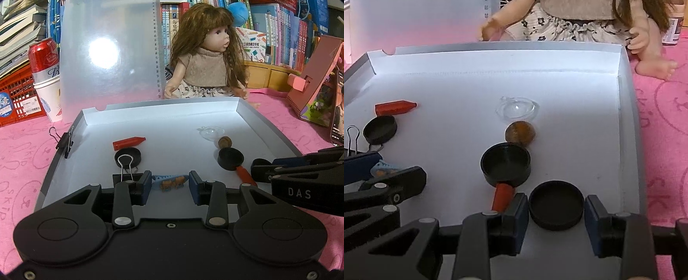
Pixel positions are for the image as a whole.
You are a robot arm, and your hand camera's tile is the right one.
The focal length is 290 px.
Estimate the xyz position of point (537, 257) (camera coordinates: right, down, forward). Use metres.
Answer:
(0.010, 0.066, 0.155)

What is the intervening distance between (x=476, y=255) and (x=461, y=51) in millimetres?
254

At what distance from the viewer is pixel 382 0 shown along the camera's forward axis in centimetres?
33.2

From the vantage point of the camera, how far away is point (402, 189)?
166mm

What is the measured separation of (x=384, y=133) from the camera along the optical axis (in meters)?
0.240

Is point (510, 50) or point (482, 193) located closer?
point (482, 193)

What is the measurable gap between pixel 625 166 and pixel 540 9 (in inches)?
8.79

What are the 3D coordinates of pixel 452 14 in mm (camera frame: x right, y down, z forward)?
(-81, -152, 329)

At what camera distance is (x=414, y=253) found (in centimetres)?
7.0

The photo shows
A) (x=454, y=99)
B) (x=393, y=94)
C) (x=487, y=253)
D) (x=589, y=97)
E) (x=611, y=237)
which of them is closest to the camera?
(x=487, y=253)

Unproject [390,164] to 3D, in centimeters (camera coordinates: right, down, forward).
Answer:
(-10.0, 1.9, 21.8)

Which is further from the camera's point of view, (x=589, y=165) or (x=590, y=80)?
(x=590, y=80)

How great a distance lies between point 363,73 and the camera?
31.7 centimetres

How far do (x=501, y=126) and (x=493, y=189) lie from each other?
59 millimetres

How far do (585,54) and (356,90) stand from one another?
0.855 ft

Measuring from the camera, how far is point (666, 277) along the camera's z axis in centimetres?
12.7

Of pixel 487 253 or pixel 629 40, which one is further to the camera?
pixel 629 40

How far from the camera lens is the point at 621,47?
9.65 inches

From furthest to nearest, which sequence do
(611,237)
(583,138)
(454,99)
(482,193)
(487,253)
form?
(454,99) → (583,138) → (482,193) → (611,237) → (487,253)

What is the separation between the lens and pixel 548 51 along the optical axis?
268 millimetres

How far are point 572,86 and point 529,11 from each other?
0.128 metres

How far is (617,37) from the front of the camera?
0.964 ft

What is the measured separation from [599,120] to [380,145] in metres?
0.187
